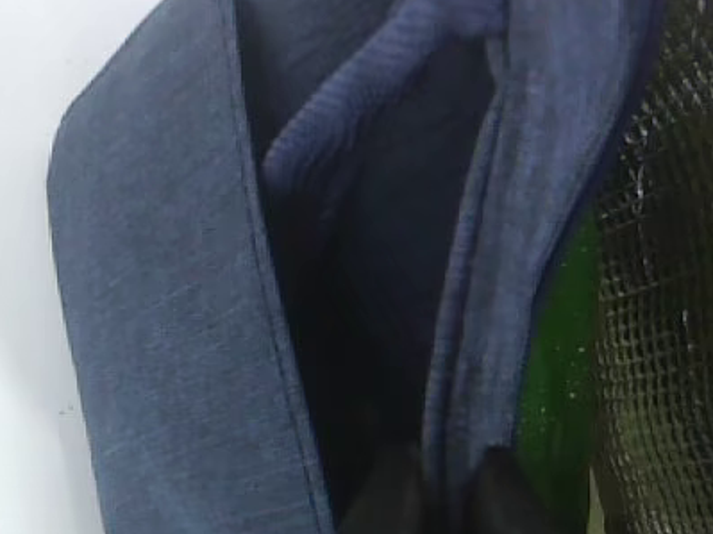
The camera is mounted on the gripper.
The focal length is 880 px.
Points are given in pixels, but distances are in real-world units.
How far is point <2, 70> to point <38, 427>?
About 102 millimeters.
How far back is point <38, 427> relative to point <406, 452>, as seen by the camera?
About 127 millimeters.
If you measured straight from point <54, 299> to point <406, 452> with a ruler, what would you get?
About 165 millimeters.
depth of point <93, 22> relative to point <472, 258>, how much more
About 176 millimeters.
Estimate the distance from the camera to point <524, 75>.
About 103 millimeters.
